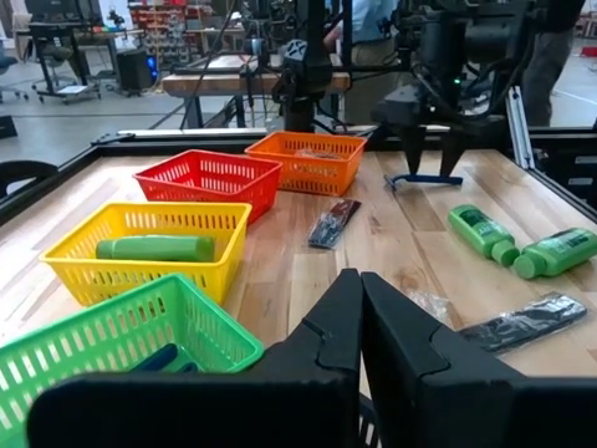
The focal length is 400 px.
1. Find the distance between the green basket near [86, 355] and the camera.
31.8 centimeters
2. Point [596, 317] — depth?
35.5 centimeters
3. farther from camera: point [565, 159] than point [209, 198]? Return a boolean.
true
